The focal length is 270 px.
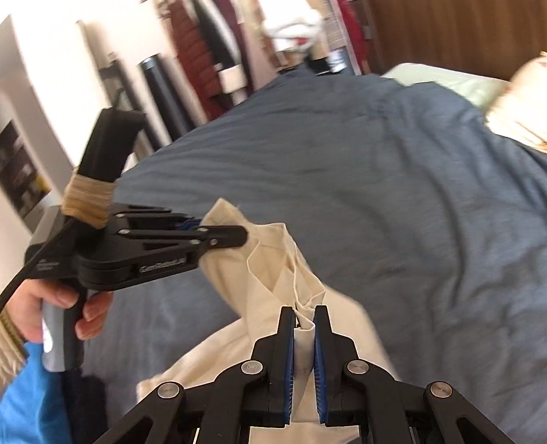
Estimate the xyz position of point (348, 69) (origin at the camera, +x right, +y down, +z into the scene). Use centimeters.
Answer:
(37.8, -82.8, 126.7)

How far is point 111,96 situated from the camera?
134.7 cm

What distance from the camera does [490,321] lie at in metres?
0.20

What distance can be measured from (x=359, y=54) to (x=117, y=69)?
4.699ft

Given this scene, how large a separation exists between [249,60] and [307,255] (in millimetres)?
1161

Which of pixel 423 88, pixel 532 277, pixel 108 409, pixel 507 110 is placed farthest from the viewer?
pixel 423 88

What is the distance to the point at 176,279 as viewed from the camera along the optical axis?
0.45 metres

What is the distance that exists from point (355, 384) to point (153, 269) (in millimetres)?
136

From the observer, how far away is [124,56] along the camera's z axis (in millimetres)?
1281

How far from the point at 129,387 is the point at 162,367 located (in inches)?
2.76

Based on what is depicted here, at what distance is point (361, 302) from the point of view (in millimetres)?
294

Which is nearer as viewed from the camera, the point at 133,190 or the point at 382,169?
the point at 382,169

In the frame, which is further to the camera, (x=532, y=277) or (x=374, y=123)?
(x=374, y=123)

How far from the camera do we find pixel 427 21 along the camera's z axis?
743mm

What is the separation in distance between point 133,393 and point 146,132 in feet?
5.38

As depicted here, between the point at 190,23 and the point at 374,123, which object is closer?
the point at 374,123

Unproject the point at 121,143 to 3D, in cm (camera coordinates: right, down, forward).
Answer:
(-8.7, -4.5, 13.5)

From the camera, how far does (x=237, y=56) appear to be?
111.6 cm

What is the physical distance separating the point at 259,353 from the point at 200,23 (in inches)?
54.89

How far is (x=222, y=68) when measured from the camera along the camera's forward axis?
3.699ft

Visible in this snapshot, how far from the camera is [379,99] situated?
0.66 meters

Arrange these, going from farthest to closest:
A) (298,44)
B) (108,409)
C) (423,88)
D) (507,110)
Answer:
(298,44), (423,88), (507,110), (108,409)

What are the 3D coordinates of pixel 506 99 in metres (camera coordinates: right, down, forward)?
(0.465, -0.267, 0.366)
